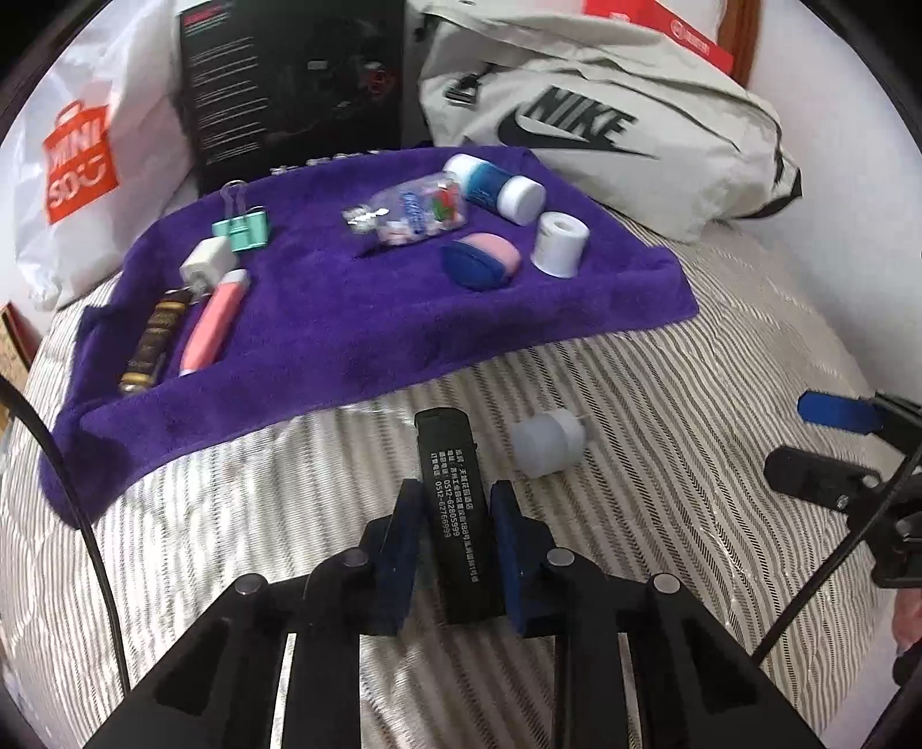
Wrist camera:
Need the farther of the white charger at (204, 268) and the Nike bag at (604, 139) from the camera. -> The more distant is the Nike bag.
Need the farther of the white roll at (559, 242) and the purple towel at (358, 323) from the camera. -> The more distant is the white roll.
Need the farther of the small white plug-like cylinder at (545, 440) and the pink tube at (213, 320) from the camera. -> The more distant is the pink tube.
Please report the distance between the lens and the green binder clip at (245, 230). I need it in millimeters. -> Roughly 196 millimeters.
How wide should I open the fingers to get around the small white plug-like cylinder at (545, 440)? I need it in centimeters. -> I'd estimate 2.8 centimeters.
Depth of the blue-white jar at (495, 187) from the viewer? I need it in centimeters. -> Looks like 21.6 centimeters.
